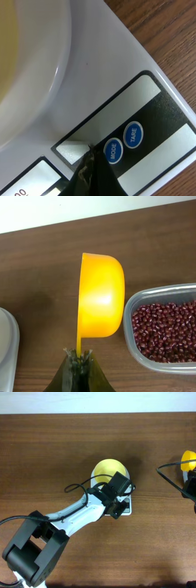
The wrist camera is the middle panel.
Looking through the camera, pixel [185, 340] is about 265mm away.
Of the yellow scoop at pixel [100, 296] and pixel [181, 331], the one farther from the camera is pixel [181, 331].
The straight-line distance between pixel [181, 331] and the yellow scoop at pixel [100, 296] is 223mm.
